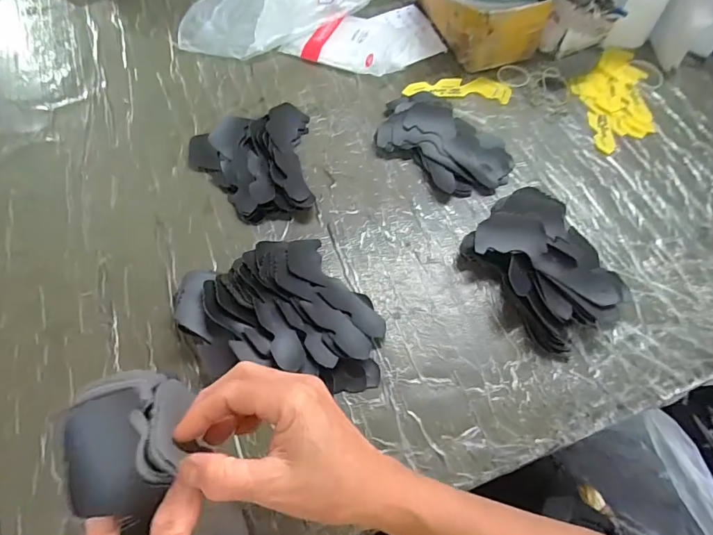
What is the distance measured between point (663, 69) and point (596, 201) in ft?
0.85

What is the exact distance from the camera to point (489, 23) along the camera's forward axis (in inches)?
22.59

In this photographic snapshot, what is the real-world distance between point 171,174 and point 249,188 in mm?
112

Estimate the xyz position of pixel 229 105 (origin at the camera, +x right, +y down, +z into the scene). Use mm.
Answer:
(-170, -217, 601)

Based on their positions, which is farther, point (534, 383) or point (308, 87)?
point (308, 87)

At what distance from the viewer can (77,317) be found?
0.45m

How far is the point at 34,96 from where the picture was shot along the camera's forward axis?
0.60m

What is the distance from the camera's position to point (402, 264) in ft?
1.61

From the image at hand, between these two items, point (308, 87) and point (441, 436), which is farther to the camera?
point (308, 87)

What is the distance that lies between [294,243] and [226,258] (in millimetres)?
75

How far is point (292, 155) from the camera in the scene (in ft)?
1.81

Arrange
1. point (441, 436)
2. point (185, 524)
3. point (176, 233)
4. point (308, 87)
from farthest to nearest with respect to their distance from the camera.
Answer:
point (308, 87), point (176, 233), point (441, 436), point (185, 524)

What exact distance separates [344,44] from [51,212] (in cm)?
43.7

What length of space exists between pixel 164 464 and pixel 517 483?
1.227 feet

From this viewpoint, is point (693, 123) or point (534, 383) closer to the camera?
point (534, 383)

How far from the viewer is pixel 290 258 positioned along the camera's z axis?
47.6 cm

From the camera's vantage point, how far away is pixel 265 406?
255 millimetres

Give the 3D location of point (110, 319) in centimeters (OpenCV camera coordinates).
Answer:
(-24.8, 5.2, 45.2)

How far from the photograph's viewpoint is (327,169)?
557mm

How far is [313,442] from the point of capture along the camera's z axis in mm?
246

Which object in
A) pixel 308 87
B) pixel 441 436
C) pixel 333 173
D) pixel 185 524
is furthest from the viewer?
pixel 308 87

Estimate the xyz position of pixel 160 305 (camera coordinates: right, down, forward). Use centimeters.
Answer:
(-20.3, 3.9, 46.3)

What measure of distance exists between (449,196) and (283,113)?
0.23 meters
